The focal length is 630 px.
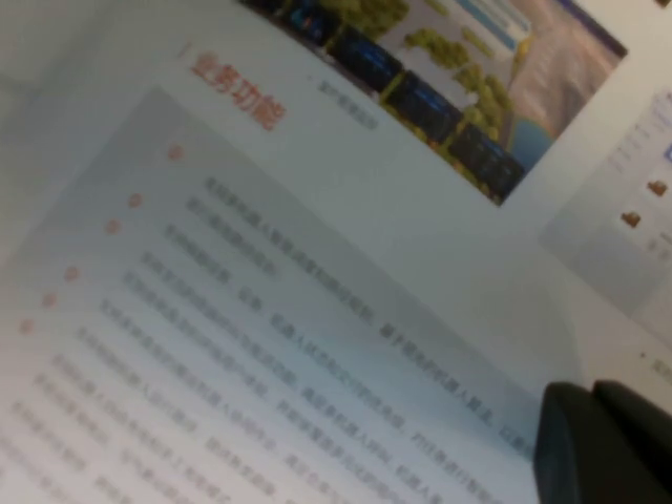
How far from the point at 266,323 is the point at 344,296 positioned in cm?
1.7

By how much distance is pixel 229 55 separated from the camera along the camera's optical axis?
0.134m

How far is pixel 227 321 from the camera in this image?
0.426 feet

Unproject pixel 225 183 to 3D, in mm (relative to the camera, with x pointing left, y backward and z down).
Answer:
(23, -132, -17)

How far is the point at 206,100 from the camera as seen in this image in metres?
0.134

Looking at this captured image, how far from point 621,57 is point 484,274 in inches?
2.10

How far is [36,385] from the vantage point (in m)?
0.133

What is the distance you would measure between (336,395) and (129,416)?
4.3 cm

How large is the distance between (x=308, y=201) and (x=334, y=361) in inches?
1.30

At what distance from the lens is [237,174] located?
0.132m

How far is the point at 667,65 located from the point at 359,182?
0.068m

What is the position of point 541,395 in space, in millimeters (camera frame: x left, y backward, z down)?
(-41, -126, 25)

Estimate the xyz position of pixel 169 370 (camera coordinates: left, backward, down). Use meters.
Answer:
(0.034, -0.130, 0.021)

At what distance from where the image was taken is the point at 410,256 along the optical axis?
129mm

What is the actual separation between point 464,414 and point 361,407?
0.80 inches

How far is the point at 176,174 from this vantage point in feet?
0.435

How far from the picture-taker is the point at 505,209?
129 millimetres

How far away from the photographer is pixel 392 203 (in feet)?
0.425
